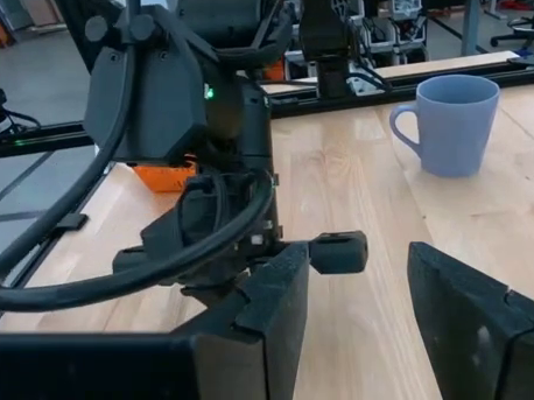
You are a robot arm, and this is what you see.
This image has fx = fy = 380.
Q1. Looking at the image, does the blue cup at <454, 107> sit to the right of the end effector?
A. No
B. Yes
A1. B. Yes

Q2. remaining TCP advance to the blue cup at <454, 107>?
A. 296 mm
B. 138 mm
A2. A. 296 mm

